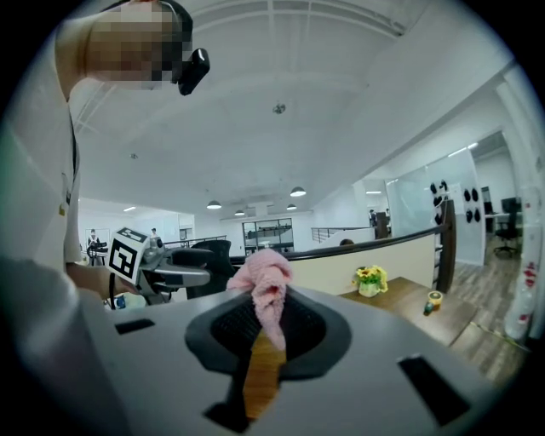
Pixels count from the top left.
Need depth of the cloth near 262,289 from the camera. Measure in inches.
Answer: 3.4 in
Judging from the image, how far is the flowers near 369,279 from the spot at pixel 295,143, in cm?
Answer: 354.3 cm
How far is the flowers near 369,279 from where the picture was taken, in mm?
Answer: 605 mm
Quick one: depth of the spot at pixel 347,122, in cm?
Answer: 231.5 cm
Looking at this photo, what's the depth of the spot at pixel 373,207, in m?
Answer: 3.529 m
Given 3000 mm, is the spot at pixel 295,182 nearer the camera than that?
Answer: Nope
